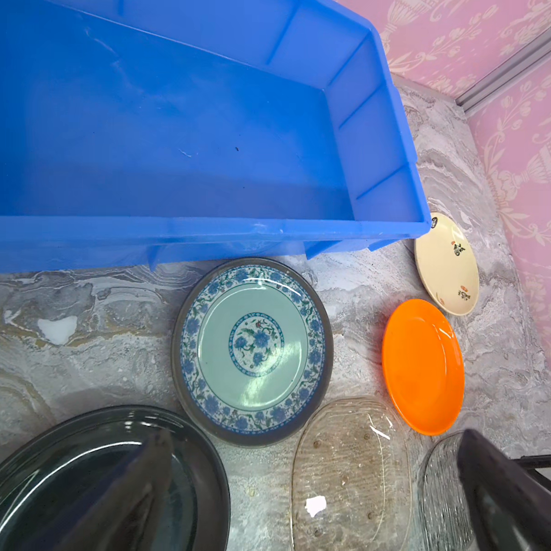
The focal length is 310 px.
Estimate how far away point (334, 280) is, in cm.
35.7
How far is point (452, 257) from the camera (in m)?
0.509
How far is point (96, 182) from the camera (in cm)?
23.9
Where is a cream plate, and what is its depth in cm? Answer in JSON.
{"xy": [445, 255], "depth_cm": 50.0}
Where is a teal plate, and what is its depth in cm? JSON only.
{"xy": [252, 345], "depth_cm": 28.0}
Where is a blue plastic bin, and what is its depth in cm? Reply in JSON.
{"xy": [93, 132], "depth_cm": 24.7}
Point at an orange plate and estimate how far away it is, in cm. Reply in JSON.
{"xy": [424, 370], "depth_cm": 39.8}
